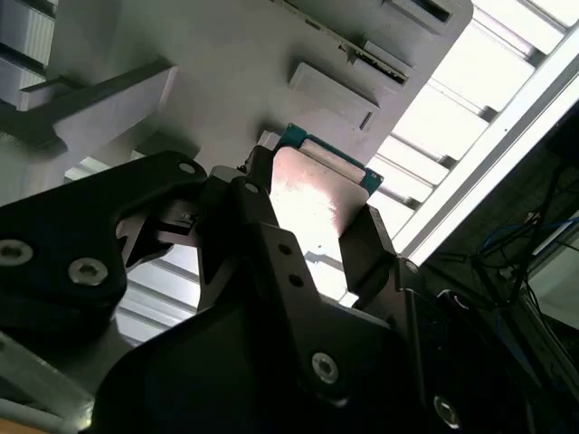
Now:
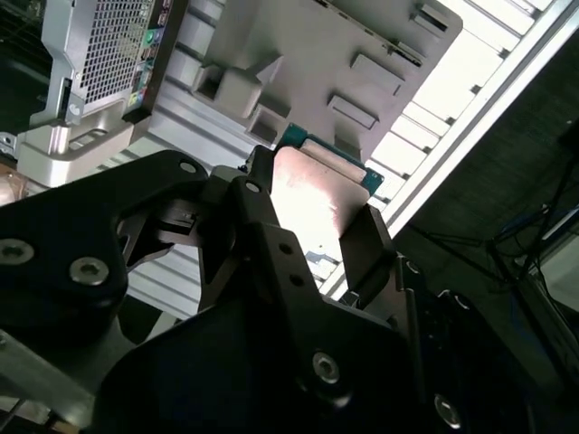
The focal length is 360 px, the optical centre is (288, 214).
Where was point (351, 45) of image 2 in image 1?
[287, 45]
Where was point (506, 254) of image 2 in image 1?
[490, 266]
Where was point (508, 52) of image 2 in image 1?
[544, 57]
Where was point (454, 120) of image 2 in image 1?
[455, 162]
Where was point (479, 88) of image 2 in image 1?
[496, 113]
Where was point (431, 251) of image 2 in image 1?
hidden
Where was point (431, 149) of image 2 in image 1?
[419, 203]
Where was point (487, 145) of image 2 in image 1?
hidden
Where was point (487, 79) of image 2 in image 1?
[509, 100]
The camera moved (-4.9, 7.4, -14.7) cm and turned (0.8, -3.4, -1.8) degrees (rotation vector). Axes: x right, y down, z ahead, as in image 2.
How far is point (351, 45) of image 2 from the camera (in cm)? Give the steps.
Match in image 1: (287, 45)
Lens distortion: small
With the camera's turn undone = (287, 45) rotated by (-0.8, 3.4, 1.8) degrees = (314, 51)
Shift in x = 314 - 351 = -37 px
Pixels from centre = 314 - 288 = 26 px
Depth = (focal length * move right - pixels from centre * move ahead) / shift = (360 * (-4.9) - 26 * (-14.7)) / (-37) = (-1764 - (-382.2)) / (-37) = -1381.8 / (-37) = 37.3 cm
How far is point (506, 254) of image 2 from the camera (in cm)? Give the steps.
Match in image 1: (490, 266)
Lens distortion: small
With the camera's turn undone = (490, 266) rotated by (-0.8, 3.4, 1.8) degrees = (518, 280)
Shift in y = 280 - 254 = 26 px
Pixels from centre = 280 - 214 = 66 px
Depth = (focal length * move down - pixels from centre * move ahead) / shift = (360 * 7.4 - 66 * (-14.7)) / 26 = (2664 - (-970.2)) / 26 = 3634.2 / 26 = 139.8 cm
